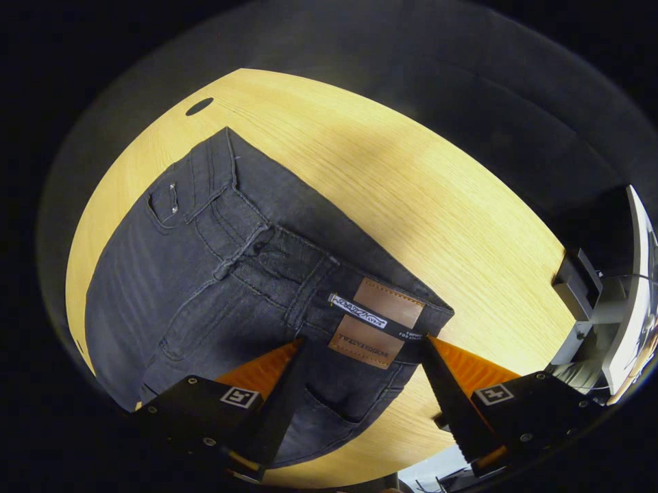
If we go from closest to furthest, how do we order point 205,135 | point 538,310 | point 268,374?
point 268,374 → point 538,310 → point 205,135

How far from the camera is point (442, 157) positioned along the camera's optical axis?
0.609 feet

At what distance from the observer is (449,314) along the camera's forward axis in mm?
139

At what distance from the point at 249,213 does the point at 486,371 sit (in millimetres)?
203

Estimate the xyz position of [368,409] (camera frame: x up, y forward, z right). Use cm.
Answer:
(-13.8, 11.9, 2.3)

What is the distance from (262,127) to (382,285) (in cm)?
22.7

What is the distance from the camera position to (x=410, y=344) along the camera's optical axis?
13.3cm

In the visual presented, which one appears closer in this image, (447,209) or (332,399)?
(332,399)

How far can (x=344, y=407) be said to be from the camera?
0.394ft

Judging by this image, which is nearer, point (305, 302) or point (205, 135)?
point (305, 302)

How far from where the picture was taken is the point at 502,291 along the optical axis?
144mm

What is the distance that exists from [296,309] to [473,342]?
146 millimetres

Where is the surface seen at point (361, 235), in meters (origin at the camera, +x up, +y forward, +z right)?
(0.010, 0.165, 0.025)

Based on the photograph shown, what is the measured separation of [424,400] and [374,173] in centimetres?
22.7

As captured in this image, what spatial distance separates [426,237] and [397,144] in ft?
0.375

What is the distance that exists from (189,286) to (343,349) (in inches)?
5.27

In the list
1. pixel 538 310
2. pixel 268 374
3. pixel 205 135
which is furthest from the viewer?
pixel 205 135

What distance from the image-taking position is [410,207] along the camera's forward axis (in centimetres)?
17.1

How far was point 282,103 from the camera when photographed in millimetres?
220

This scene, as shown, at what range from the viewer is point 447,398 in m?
0.075

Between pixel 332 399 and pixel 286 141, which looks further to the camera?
pixel 286 141

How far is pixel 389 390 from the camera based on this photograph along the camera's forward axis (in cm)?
12.5

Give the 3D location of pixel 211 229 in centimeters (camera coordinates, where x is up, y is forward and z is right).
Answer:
(1.6, 16.6, -10.0)
